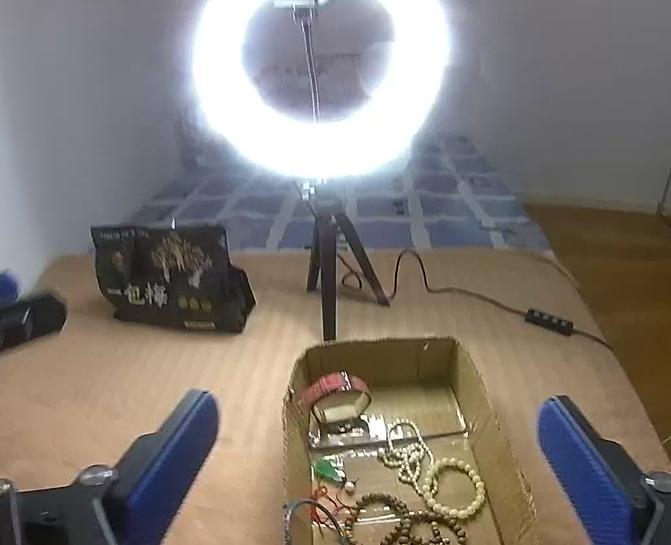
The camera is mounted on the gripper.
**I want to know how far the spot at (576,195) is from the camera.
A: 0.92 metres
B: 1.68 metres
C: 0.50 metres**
B

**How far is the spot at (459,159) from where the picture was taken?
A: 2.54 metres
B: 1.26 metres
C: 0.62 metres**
B

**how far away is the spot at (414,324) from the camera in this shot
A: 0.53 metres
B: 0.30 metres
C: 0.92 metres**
A

